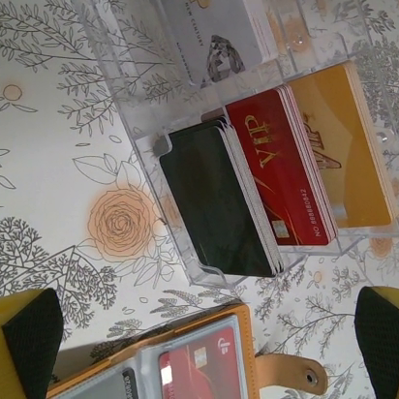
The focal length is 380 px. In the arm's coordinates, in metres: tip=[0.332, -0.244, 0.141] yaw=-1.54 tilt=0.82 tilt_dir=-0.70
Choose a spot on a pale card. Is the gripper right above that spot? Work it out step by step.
Pale card: pixel (204, 2)
Where the gripper would land: (68, 260)
Gap right in the picture ≈ 0.045 m
Gap up in the picture ≈ 0.128 m
Picture right, in the arm's axes = (cos(yaw), sin(yaw)) = (cos(-1.54), sin(-1.54)) = (0.031, -1.000)
Picture up, in the arm's axes = (-sin(yaw), cos(yaw)) = (1.000, 0.031)
Move = gap right × picture right + gap up × picture up = 0.045 × (0.031, -1.000) + 0.128 × (1.000, 0.031) = (0.129, -0.041) m
Goal = tip + move = (0.332, -0.244) + (0.129, -0.041) = (0.461, -0.285) m
Distance to move = √(0.129² + (-0.041)²) = 0.135 m
Lined up (within 0.02 m)? 0.135 ≥ 0.02, so no
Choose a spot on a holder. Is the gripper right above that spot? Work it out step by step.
Holder: pixel (242, 342)
Where the gripper would land: (68, 260)
Gap right in the picture ≈ 0.112 m
Gap up in the picture ≈ -0.060 m
Picture right, in the arm's axes = (cos(yaw), sin(yaw)) = (cos(-1.54), sin(-1.54)) = (0.031, -1.000)
Picture up, in the arm's axes = (-sin(yaw), cos(yaw)) = (1.000, 0.031)
Move = gap right × picture right + gap up × picture up = 0.112 × (0.031, -1.000) + (-0.060) × (1.000, 0.031) = (-0.057, -0.114) m
Goal = tip + move = (0.332, -0.244) + (-0.057, -0.114) = (0.275, -0.358) m
Distance to move = √((-0.057)² + (-0.114)²) = 0.127 m
Lined up (within 0.02 m)? 0.127 ≥ 0.02, so no
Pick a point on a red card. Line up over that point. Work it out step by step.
Red card: pixel (194, 364)
Where the gripper would land: (68, 260)
Gap right in the picture ≈ 0.072 m
Gap up in the picture ≈ -0.064 m
Picture right, in the arm's axes = (cos(yaw), sin(yaw)) = (cos(-1.54), sin(-1.54)) = (0.031, -1.000)
Picture up, in the arm's axes = (-sin(yaw), cos(yaw)) = (1.000, 0.031)
Move = gap right × picture right + gap up × picture up = 0.072 × (0.031, -1.000) + (-0.064) × (1.000, 0.031) = (-0.062, -0.074) m
Goal = tip + move = (0.332, -0.244) + (-0.062, -0.074) = (0.270, -0.318) m
Distance to move = √((-0.062)² + (-0.074)²) = 0.097 m
Lined up to begin with (within 0.02 m)? 0.097 ≥ 0.02, so no
